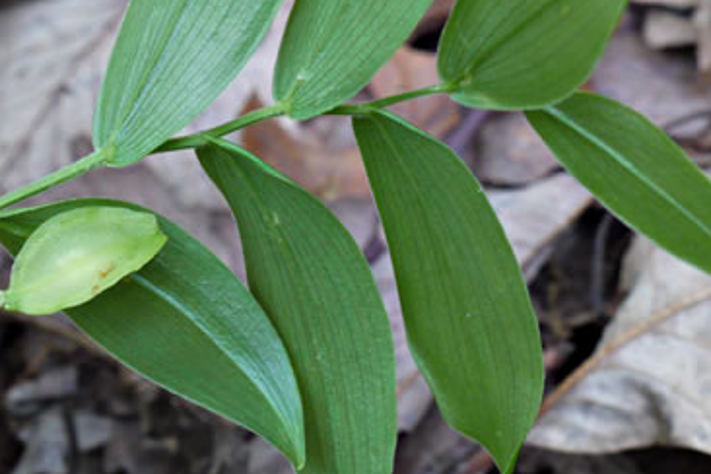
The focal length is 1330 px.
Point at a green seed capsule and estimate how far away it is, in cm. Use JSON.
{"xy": [80, 257], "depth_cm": 16.1}
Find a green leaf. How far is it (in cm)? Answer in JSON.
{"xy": [323, 352], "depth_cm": 17.3}
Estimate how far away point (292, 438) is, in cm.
16.7
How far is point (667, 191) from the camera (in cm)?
16.1
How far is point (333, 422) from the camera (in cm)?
17.3
